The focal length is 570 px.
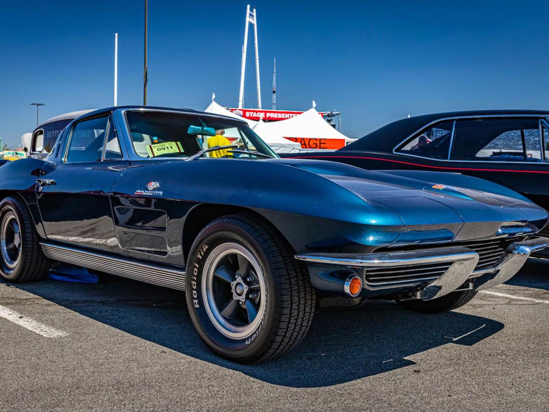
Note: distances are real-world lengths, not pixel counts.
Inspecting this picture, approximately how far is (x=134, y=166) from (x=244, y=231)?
3.83 ft

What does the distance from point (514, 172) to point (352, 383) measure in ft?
9.38

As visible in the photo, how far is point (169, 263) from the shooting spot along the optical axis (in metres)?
2.94

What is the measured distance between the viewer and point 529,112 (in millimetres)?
4835

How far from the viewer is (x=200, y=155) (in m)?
3.35

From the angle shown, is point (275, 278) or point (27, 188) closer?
point (275, 278)

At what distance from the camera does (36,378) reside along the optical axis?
7.59ft

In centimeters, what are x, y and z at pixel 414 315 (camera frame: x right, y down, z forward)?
(86, 67, 351)

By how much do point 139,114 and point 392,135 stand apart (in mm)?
2609

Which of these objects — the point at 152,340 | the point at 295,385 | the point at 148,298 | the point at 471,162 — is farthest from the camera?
the point at 471,162

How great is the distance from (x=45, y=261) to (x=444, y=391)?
3.08 meters

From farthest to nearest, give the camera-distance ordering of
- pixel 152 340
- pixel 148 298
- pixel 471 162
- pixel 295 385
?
pixel 471 162
pixel 148 298
pixel 152 340
pixel 295 385

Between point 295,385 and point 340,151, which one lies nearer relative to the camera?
point 295,385

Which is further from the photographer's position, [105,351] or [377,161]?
[377,161]

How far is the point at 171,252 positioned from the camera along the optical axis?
2.89 metres

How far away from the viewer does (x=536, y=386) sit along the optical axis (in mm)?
2323

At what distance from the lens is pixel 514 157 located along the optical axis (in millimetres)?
4707

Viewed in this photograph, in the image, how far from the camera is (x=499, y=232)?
104 inches

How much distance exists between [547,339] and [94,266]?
260 cm

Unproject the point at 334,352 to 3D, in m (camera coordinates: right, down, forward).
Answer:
(0.29, 0.70, 2.74)

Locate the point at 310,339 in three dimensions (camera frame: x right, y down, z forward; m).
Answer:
(0.18, 0.68, 2.94)

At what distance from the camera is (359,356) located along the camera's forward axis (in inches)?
106

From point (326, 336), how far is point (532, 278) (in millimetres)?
2659
